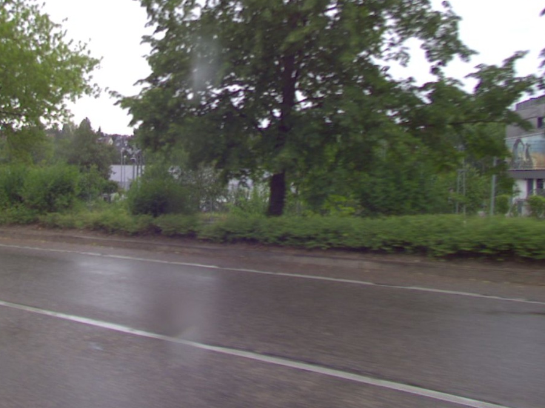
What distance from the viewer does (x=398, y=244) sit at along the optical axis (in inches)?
376

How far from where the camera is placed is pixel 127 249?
34.2 ft

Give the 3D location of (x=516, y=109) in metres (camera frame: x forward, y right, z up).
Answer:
(11.80, 4.24, 1.66)

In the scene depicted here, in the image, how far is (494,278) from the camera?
27.0 feet

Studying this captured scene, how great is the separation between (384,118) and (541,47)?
12.2 feet

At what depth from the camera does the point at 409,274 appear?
9.10 m

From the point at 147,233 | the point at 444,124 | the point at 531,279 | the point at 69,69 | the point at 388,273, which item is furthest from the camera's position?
the point at 69,69

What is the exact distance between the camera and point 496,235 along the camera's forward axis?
8830mm

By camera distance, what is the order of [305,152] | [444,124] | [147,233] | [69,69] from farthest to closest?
[69,69] > [444,124] > [147,233] > [305,152]

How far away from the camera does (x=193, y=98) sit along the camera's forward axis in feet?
36.7

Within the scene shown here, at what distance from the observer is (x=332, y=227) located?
988 centimetres

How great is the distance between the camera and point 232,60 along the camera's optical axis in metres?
10.1

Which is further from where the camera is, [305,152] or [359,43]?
[305,152]

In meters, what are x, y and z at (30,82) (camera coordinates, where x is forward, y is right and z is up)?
(17.37, -7.38, 3.63)

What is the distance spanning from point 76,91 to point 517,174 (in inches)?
475

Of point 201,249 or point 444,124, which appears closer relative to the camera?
point 201,249

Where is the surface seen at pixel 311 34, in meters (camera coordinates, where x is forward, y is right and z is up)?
(9.39, 0.57, 2.52)

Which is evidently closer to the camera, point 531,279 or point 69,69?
point 531,279

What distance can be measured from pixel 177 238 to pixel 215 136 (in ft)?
6.39

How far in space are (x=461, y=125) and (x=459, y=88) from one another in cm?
142

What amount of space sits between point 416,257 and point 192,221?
3977 mm

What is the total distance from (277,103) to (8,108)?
36.0 feet

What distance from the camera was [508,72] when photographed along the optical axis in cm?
1194
